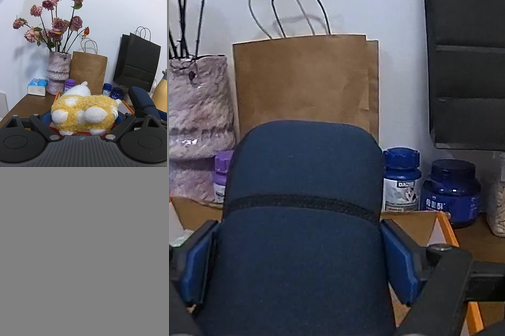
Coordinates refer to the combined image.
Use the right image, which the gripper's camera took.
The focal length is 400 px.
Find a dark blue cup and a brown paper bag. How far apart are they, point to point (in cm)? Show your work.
Dark blue cup: pixel (304, 230), depth ~ 11.9 cm
Brown paper bag: pixel (307, 80), depth ~ 53.7 cm
Offset in the image plane ~ 10.2 cm
Depth offset = 53.7 - 11.9 = 41.8 cm
Distance = sqrt(offset in the image plane**2 + depth offset**2) = sqrt(10.2**2 + 41.8**2) = 43.0 cm
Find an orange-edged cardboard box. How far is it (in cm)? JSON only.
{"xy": [447, 233], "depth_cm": 35.4}
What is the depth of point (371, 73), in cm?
54.6
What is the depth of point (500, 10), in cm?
42.3
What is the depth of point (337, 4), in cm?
57.7
